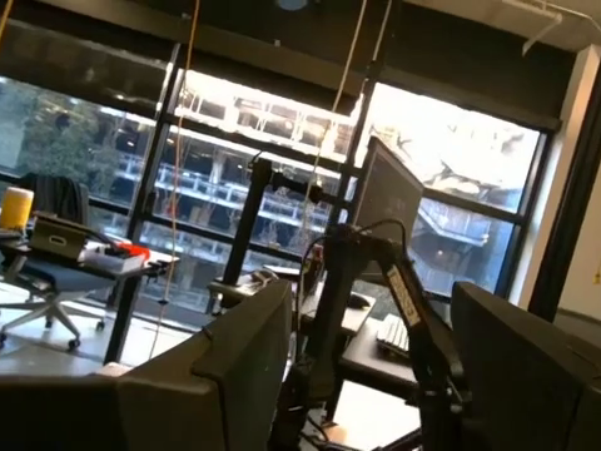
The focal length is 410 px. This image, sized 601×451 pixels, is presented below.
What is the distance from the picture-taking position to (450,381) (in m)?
0.51

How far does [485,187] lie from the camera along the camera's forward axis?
3.53 m

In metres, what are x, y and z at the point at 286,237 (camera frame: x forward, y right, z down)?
(3.506, -0.113, 0.103)

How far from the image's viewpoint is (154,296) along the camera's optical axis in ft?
10.40

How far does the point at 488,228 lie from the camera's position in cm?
352.8

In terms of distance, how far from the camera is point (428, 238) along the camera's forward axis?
11.650 ft

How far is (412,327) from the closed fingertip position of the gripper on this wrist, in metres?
0.50

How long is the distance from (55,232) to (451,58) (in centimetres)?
317.2

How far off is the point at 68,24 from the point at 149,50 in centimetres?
71.3

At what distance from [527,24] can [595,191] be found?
148.8 cm

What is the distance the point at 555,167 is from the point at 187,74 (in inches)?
126.56

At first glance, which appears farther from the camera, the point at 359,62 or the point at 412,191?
the point at 359,62

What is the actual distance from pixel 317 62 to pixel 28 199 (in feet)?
7.69

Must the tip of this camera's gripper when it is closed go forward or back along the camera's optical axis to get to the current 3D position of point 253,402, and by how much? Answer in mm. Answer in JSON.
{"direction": "back", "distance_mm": 33}

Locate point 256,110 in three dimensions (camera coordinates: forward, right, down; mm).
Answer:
(3569, -375, -994)

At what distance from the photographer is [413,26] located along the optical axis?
3.40 m

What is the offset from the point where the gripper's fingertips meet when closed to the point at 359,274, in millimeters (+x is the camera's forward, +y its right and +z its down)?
(569, 82, 63)

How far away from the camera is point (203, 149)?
11.821 ft

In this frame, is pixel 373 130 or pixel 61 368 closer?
pixel 61 368

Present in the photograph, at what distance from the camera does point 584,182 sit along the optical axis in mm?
642

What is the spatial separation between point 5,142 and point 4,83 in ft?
1.64

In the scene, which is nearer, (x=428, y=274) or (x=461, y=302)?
(x=461, y=302)

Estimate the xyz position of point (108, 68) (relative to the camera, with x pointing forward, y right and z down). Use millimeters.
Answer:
(3597, -1627, -1340)

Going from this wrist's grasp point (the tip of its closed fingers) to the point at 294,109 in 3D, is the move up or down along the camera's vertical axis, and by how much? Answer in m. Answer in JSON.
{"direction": "up", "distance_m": 1.028}

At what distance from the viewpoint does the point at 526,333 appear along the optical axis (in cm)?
6.9

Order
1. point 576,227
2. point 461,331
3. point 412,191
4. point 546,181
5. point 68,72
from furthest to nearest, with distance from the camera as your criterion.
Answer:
point 68,72
point 546,181
point 412,191
point 576,227
point 461,331

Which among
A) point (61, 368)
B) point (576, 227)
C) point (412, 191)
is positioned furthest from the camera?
point (61, 368)
